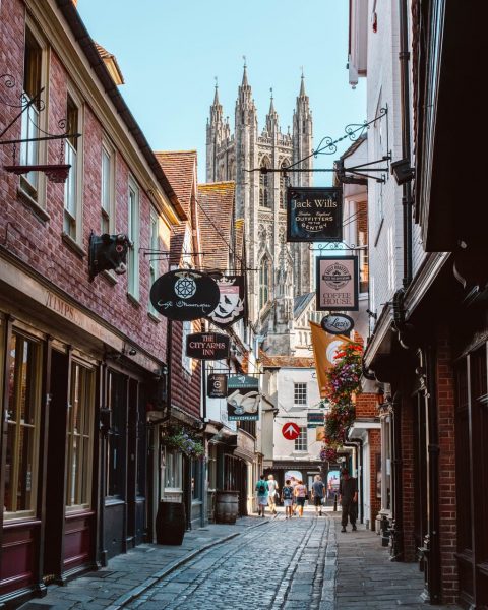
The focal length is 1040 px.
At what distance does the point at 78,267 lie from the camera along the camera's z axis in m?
12.9

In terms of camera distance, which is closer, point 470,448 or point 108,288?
point 470,448

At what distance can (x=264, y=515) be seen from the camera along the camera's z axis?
42.5 meters

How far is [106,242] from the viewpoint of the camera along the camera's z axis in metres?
13.6

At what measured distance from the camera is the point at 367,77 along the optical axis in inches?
858

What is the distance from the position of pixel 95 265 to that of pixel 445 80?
944 cm

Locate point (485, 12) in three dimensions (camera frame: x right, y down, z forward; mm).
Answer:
(894, -1082, 3836)

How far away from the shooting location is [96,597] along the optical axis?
1119 centimetres

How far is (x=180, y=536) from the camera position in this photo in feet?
61.3

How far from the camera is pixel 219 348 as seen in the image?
67.9 ft

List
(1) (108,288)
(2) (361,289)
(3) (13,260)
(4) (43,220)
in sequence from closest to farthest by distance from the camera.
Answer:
(3) (13,260)
(4) (43,220)
(1) (108,288)
(2) (361,289)

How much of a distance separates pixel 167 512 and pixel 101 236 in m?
6.81

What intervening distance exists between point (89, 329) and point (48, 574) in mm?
2943

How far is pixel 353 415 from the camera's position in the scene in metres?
29.0

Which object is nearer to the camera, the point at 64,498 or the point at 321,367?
the point at 64,498

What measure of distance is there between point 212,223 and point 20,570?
22.0 m

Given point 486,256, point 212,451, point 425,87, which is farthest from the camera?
point 212,451

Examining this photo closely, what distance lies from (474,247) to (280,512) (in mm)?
43920

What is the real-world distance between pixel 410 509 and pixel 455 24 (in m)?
12.1

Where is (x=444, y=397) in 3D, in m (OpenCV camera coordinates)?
(2.15, 0.98, 11.09)

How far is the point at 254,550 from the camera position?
62.9 feet

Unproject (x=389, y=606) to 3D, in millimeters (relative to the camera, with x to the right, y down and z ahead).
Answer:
(1469, 3035, 10438)

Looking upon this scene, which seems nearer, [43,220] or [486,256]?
[486,256]
